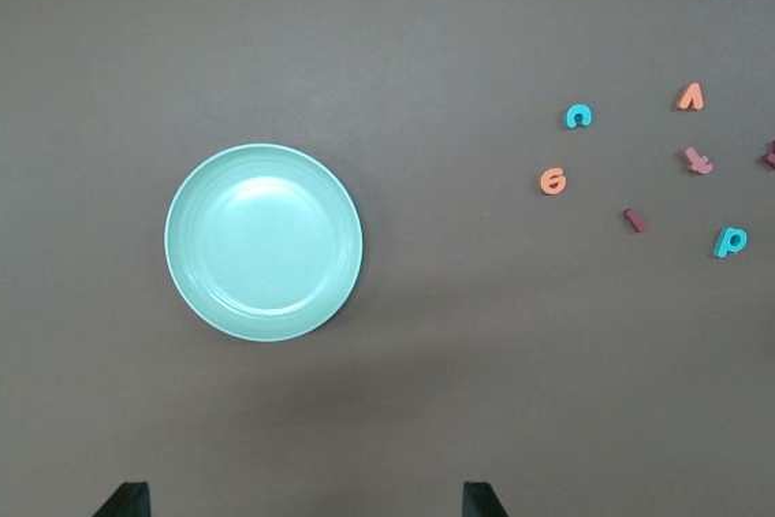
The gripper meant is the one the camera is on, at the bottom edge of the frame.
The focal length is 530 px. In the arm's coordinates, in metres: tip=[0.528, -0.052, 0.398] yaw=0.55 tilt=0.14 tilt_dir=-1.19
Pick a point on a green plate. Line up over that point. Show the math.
Green plate: at (263, 231)
Spot straight below the gripper: (340, 269)
Error right in the picture ≈ -0.079 m
Error up in the picture ≈ 0.040 m
Picture right, in the arm's axes = (cos(yaw), sin(yaw)) = (cos(0.55), sin(0.55)) = (0.853, 0.523)
Picture up, in the arm's axes = (-sin(yaw), cos(yaw)) = (-0.523, 0.853)
Move = error right × picture right + error up × picture up = -0.079 × (0.853, 0.523) + 0.040 × (-0.523, 0.853) = (-0.088, -0.007) m
New position = tip + move = (0.528, -0.052) + (-0.088, -0.007) = (0.440, -0.059) m
Distance to move = √((-0.088)² + (-0.007)²) = 0.088 m
Lined up before moving (within 0.02 m)? 0.088 ≥ 0.02, so no
